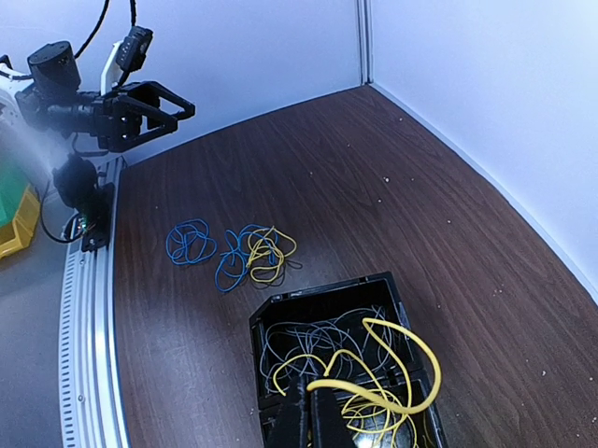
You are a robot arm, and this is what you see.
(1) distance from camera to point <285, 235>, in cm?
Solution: Approximately 50.4 cm.
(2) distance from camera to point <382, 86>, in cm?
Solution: Approximately 81.9 cm.
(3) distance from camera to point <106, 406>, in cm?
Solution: Approximately 34.0 cm.
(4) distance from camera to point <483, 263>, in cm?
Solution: Approximately 42.3 cm.
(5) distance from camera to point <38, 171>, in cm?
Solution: Approximately 63.1 cm.
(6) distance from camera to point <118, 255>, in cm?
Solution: Approximately 52.2 cm.
